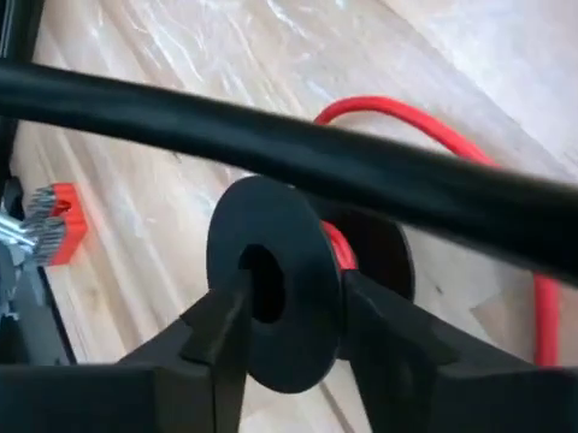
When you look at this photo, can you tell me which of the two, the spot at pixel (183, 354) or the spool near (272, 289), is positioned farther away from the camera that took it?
The spool near (272, 289)
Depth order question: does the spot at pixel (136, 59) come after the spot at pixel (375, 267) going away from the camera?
Yes
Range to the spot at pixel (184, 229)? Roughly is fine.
~21cm
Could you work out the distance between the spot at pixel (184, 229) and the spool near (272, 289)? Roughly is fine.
~10cm
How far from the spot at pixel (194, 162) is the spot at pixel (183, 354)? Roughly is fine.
~15cm
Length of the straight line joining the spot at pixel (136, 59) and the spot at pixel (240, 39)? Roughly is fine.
~9cm
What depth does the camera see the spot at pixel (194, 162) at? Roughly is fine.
~20cm
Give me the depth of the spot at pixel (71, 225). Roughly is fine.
~29cm
